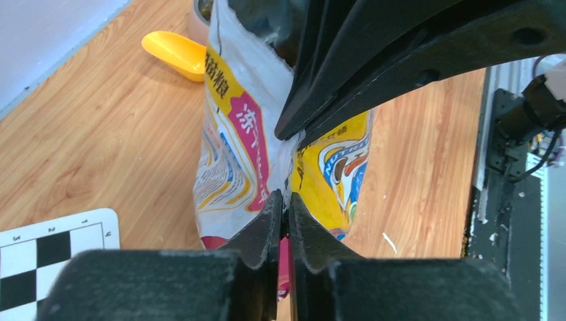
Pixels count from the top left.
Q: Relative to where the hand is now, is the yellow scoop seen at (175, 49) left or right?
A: Left.
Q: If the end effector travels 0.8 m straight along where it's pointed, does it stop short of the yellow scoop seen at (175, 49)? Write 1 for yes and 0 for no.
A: 0
